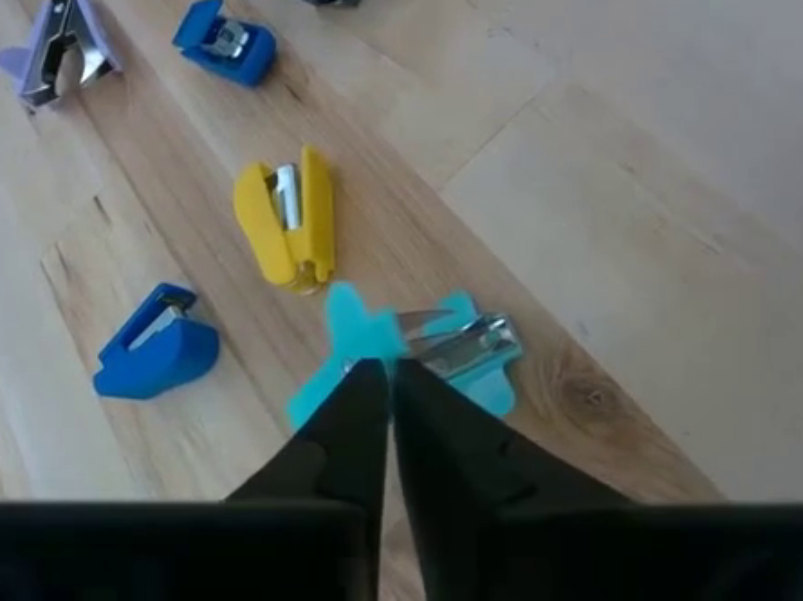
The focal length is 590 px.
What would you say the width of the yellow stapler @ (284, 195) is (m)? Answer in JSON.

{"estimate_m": 0.025}

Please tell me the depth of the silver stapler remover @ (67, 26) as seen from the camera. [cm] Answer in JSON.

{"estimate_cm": 23.7}

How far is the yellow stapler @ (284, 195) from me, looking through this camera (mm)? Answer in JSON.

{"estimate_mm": 165}

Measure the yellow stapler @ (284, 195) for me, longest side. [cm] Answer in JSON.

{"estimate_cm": 3.7}

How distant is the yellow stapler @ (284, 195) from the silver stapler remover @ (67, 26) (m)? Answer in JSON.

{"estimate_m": 0.145}

